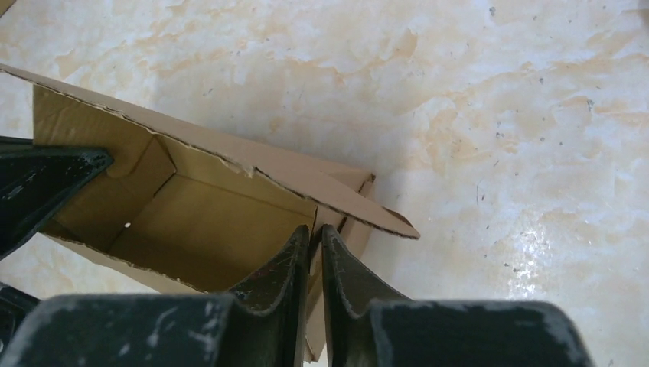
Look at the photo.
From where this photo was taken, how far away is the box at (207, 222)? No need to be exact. About 25 centimetres.
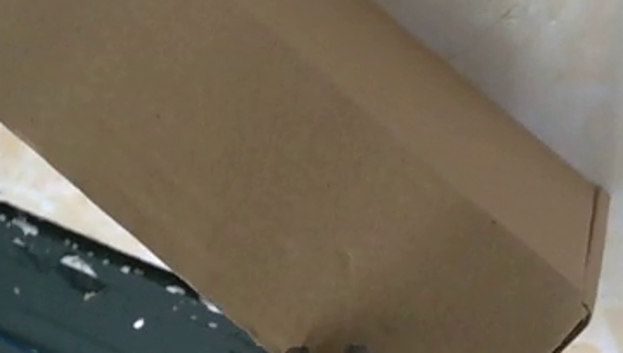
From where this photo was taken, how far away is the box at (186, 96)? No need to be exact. About 16 centimetres.
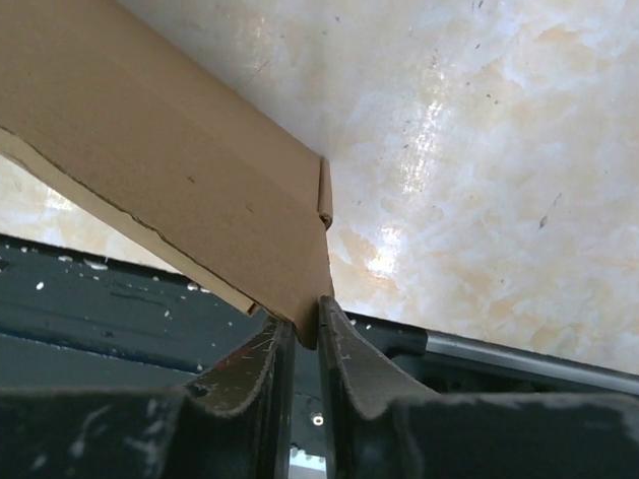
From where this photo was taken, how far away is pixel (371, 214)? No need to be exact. About 25 centimetres.
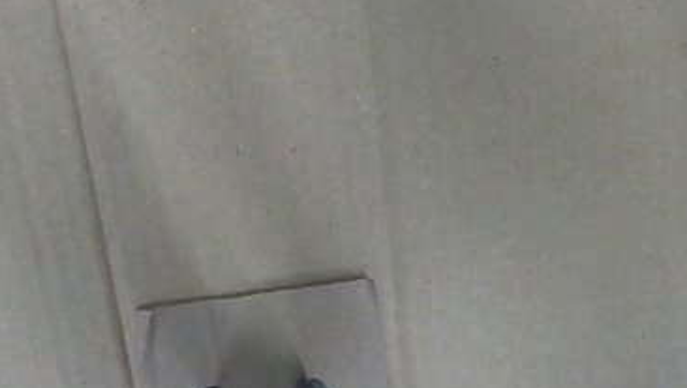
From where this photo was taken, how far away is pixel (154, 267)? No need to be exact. About 14 centimetres.
